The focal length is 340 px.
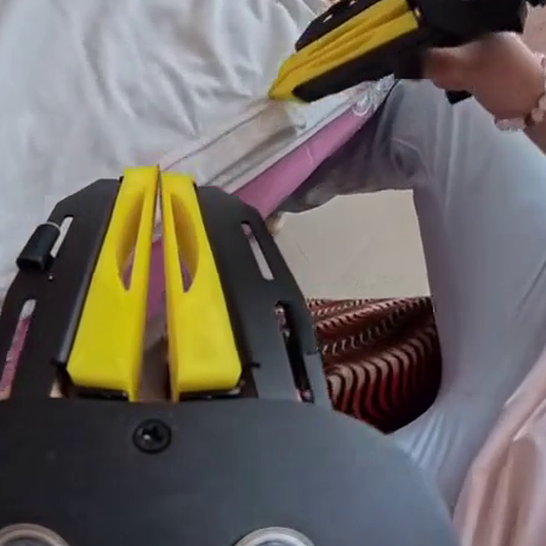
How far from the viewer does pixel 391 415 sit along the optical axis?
0.310m

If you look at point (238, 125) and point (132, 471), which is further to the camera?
point (238, 125)

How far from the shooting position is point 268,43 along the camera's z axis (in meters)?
0.251

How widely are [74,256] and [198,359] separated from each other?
0.040m

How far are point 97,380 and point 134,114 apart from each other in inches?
7.57

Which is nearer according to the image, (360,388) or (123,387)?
(123,387)

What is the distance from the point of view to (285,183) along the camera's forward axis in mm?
282

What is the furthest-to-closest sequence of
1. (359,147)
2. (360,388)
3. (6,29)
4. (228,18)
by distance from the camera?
(359,147) > (360,388) > (228,18) > (6,29)

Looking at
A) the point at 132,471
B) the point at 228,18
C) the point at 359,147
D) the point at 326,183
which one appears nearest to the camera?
the point at 132,471

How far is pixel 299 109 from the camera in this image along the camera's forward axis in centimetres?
26.8

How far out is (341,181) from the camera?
1.653ft

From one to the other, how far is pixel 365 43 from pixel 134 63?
15.9 centimetres

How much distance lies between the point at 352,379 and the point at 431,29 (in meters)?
0.265

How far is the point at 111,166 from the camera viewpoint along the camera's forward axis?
0.189 m

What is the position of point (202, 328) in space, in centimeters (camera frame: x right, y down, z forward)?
(-1.5, 1.2, 7.6)

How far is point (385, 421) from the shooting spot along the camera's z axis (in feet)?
1.010

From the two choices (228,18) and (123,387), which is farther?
(228,18)

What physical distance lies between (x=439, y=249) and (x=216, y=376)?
0.316m

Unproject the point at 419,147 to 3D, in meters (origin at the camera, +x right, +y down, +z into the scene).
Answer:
(0.165, -0.123, 0.349)

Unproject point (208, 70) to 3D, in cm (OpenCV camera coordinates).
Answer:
(-4.3, -15.0, 22.3)

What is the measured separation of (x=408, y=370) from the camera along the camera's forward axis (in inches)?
12.69

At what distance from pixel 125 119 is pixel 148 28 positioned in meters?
0.085

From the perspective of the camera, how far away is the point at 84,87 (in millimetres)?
177
